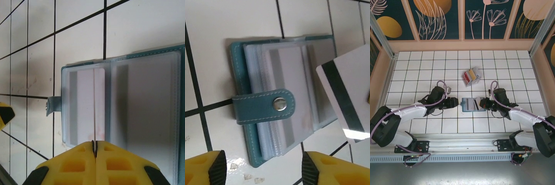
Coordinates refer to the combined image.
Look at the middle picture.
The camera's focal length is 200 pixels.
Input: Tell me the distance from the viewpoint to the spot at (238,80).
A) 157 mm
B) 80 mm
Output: A)
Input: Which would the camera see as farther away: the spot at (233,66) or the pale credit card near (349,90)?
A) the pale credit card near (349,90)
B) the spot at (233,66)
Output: A)
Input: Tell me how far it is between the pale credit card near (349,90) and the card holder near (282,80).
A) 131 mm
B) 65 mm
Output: B)
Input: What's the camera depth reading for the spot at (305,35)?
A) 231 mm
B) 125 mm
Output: A)
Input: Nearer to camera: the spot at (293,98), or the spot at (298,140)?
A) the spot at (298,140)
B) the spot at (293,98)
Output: B)
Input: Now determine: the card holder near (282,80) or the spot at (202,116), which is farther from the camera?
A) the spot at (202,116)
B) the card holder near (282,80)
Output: B)
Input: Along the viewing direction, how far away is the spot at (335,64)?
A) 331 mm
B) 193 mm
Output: B)
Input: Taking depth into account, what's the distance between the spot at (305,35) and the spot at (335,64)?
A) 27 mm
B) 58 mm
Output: B)
